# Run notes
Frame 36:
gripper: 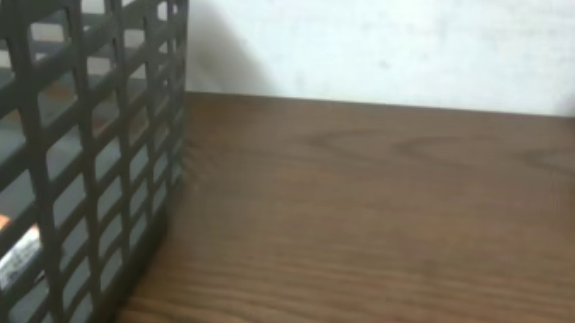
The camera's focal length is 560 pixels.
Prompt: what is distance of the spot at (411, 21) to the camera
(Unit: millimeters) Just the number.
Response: 555

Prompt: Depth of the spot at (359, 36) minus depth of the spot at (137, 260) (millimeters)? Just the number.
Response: 224

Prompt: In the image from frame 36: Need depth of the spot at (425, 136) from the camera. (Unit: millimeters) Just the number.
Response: 545

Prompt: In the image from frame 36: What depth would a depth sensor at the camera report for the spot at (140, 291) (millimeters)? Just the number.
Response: 350

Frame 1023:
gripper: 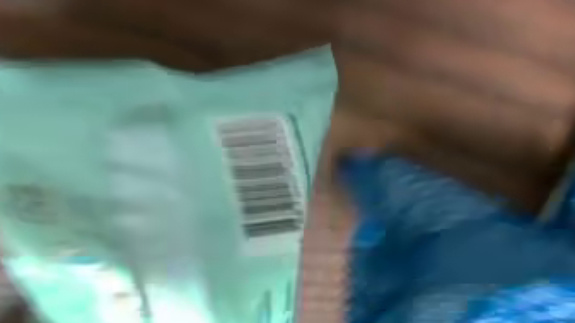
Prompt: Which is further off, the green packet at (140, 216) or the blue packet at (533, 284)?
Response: blue packet

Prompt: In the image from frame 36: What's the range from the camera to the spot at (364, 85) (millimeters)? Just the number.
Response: 595

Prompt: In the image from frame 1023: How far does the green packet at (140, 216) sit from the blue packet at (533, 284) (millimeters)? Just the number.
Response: 92

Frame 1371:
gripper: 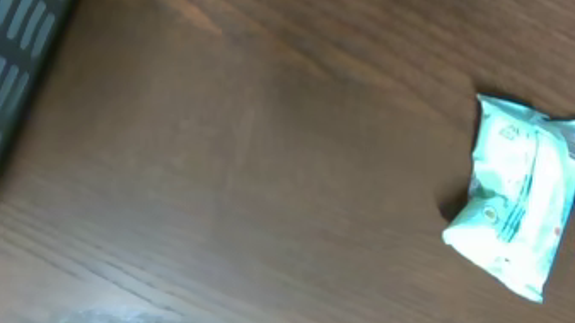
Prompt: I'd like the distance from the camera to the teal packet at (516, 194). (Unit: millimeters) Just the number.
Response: 348

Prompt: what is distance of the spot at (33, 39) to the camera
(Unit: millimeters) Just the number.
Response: 307

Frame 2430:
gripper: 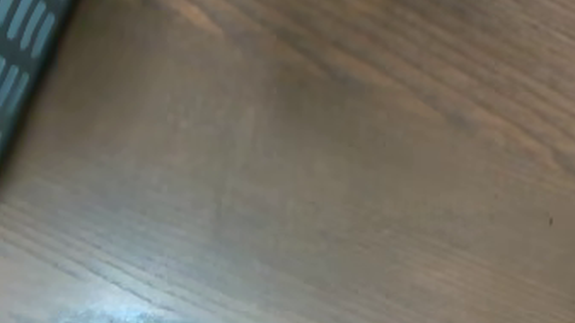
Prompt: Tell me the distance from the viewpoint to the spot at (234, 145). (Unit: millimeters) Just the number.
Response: 366

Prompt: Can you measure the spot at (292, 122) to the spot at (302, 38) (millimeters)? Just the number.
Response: 57

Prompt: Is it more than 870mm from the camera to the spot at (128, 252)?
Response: nope

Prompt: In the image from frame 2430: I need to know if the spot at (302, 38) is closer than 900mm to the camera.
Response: yep

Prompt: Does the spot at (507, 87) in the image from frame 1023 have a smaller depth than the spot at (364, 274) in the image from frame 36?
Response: yep

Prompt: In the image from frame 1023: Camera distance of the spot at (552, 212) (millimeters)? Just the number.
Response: 162

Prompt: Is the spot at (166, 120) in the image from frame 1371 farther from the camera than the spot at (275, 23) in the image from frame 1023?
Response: yep

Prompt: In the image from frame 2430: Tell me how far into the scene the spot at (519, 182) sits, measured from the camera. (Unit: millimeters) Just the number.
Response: 386

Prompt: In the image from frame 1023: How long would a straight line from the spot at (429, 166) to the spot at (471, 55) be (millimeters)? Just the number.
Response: 31

